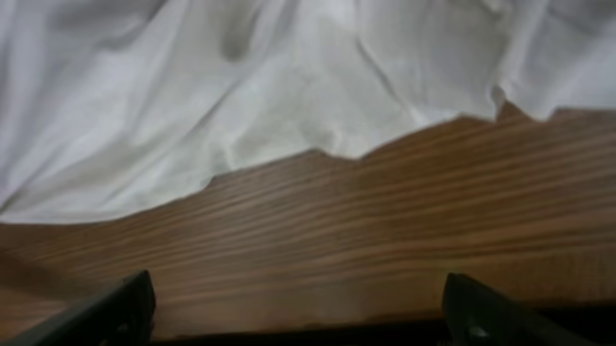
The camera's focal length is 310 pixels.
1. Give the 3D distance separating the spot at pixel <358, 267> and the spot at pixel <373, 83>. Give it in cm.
Somewhere around 15.5 cm.
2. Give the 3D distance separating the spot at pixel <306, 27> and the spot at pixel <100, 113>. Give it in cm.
Somewhere around 12.5 cm.
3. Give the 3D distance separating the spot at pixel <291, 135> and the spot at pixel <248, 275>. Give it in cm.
Somewhere around 16.2 cm.
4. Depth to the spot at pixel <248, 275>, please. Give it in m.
About 0.273 m from the camera.
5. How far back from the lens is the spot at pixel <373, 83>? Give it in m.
0.136 m, roughly.
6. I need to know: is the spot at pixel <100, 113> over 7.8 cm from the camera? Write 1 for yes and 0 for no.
1
